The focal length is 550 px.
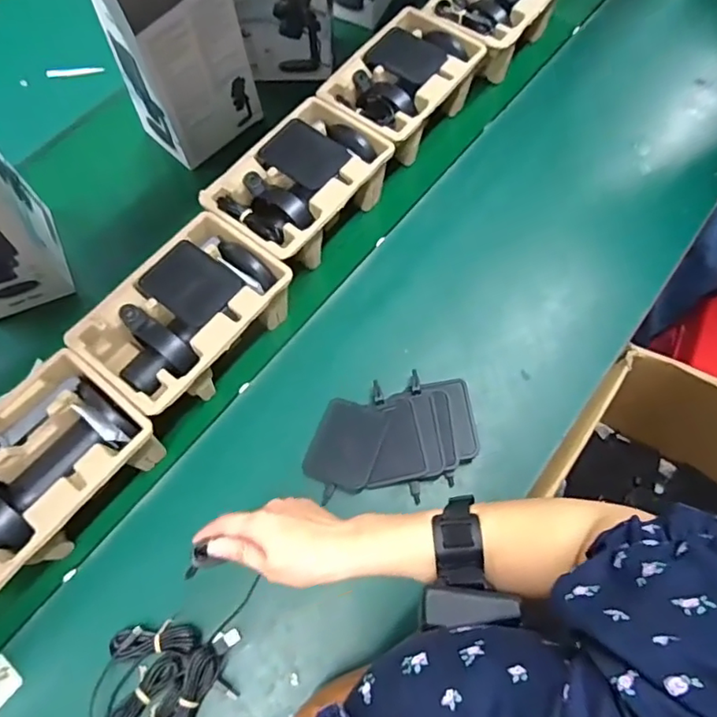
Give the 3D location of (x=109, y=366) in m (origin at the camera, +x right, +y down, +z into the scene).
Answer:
(-0.286, 0.009, 0.637)

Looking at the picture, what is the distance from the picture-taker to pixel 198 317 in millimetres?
623

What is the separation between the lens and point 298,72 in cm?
89.0

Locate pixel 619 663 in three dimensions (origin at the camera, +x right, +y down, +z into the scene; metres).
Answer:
(0.103, 0.120, 0.219)

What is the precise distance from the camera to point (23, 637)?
0.575m

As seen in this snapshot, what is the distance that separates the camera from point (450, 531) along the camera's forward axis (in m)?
0.408

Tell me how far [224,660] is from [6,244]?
20.21 inches

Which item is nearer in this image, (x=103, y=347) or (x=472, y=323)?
(x=103, y=347)

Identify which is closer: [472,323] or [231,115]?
[472,323]

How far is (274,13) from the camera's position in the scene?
0.804 metres

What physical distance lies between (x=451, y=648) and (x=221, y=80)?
75.1cm

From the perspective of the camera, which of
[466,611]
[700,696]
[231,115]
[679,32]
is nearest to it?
[700,696]

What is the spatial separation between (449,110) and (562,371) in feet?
1.488

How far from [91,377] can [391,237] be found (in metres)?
0.434

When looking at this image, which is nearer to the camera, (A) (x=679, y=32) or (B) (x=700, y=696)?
(B) (x=700, y=696)

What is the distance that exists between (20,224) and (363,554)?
21.16 inches

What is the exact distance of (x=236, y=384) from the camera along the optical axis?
711 millimetres

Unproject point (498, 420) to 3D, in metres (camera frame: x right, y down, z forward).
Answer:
(0.171, 0.075, 0.673)

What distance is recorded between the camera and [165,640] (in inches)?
22.44

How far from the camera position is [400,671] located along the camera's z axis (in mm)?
275

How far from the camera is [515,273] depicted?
73.5cm

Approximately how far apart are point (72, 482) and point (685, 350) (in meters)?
1.062

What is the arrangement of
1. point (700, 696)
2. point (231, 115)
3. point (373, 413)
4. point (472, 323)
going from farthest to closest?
point (231, 115)
point (472, 323)
point (373, 413)
point (700, 696)
